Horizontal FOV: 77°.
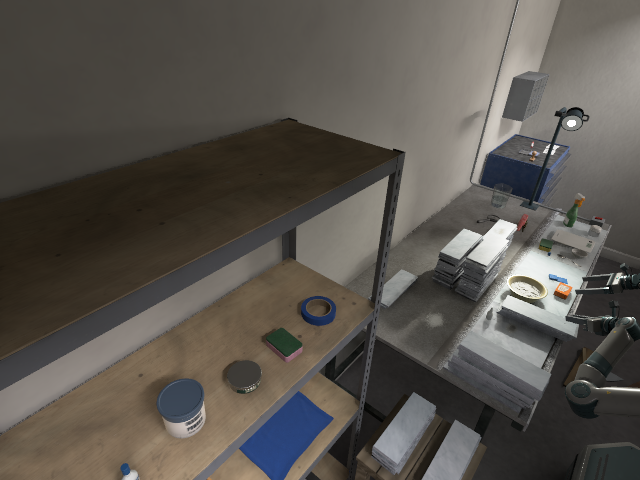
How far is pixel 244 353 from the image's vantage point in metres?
1.148

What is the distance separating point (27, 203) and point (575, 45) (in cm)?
396.0

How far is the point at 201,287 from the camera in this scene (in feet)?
4.195

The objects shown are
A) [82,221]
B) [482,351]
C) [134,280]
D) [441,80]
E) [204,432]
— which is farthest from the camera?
[441,80]

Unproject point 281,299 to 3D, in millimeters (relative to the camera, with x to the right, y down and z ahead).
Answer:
(-129, 200, 1348)

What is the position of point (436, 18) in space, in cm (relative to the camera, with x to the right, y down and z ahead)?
(52.1, -99.0, 179.5)

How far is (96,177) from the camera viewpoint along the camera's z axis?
0.856 meters

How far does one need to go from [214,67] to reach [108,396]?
0.874 metres

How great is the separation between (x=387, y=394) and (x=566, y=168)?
9.018 ft

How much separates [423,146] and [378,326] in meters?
1.032

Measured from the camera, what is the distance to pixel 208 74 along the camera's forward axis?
3.322 feet

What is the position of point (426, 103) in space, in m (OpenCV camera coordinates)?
(0.541, -0.693, 2.039)

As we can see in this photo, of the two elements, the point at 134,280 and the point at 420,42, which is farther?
the point at 420,42

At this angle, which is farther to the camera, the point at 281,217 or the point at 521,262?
the point at 521,262

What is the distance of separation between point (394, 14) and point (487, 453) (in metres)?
2.167

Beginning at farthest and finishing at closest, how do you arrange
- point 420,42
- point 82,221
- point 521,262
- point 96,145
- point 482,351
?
1. point 521,262
2. point 420,42
3. point 482,351
4. point 96,145
5. point 82,221

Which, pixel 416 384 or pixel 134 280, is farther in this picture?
pixel 416 384

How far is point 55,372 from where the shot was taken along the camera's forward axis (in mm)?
993

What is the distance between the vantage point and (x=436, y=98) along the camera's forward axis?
83.02 inches

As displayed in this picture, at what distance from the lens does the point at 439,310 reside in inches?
76.03

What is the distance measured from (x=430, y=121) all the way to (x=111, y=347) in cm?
183.0

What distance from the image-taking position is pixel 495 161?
125.88 inches

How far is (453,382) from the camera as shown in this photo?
1594mm
